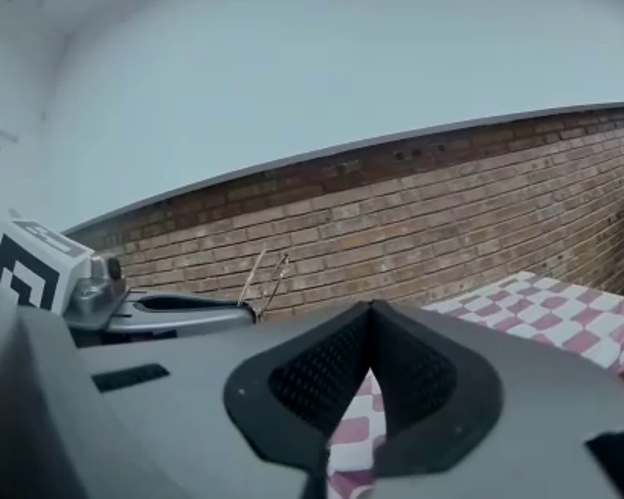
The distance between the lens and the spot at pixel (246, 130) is 81 centimetres.
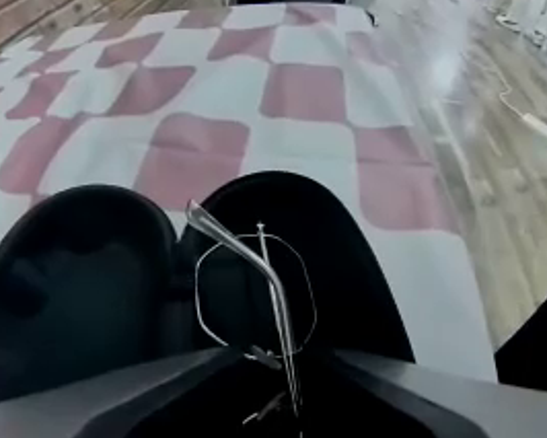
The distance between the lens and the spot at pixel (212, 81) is 24 centimetres.
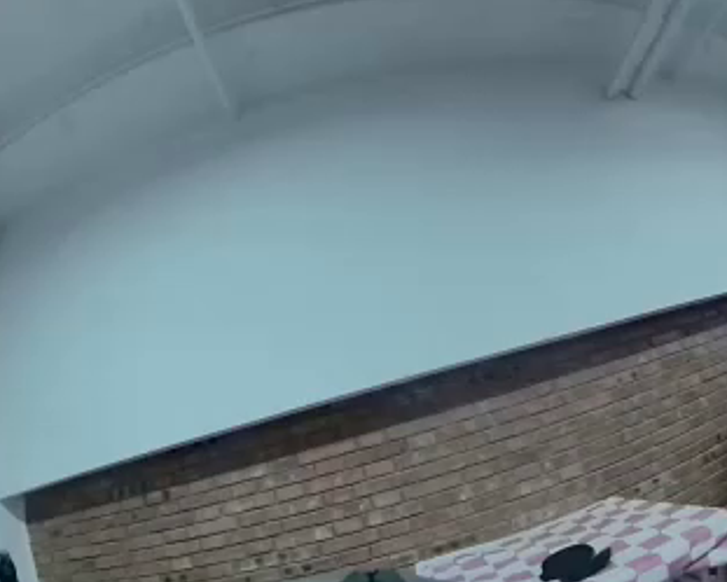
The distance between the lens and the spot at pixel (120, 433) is 120 centimetres.
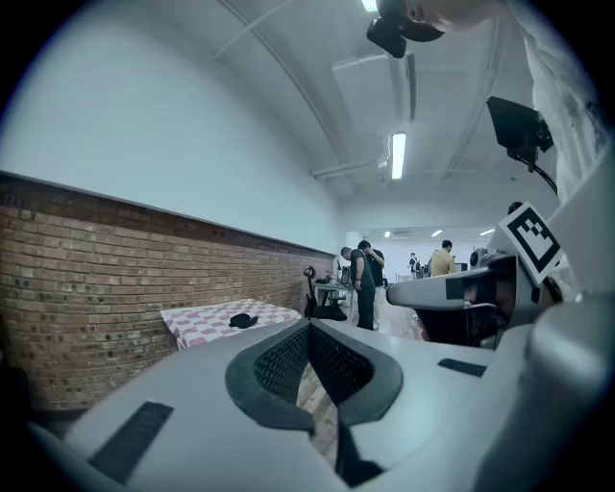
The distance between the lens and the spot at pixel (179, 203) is 74 centimetres.
